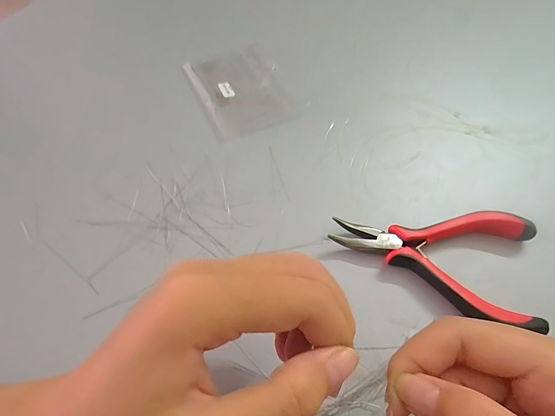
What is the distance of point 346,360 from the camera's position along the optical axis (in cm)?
11.5

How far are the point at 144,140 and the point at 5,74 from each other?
0.662 feet

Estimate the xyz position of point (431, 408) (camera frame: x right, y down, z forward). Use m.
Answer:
(0.051, 0.066, 0.112)

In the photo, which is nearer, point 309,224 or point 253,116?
point 309,224

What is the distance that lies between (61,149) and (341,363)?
511 mm

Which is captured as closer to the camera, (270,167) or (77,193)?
(270,167)

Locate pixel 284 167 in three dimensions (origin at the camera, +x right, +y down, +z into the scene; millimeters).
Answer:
(5, -30, 253)

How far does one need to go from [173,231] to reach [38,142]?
34.1 cm

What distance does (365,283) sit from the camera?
7.95 inches

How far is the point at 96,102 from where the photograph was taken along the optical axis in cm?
48.7

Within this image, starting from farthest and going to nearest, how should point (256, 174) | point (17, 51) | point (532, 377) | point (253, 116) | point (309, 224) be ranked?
point (17, 51), point (253, 116), point (256, 174), point (309, 224), point (532, 377)

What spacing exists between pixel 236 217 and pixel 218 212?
0.043 ft

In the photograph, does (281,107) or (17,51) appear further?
(17,51)

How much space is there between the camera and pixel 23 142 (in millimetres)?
431

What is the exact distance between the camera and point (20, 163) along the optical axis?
0.440 metres

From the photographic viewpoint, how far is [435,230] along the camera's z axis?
20.7 cm

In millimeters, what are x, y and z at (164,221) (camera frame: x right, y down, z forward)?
(-75, 9, 230)

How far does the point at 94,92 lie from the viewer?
49.4 centimetres

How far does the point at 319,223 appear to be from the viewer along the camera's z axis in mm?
226

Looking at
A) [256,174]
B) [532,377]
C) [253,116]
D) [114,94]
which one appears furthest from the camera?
[114,94]

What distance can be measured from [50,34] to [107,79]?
9.1cm

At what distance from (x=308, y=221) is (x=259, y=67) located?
1.548 feet

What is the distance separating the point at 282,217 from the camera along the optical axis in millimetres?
226
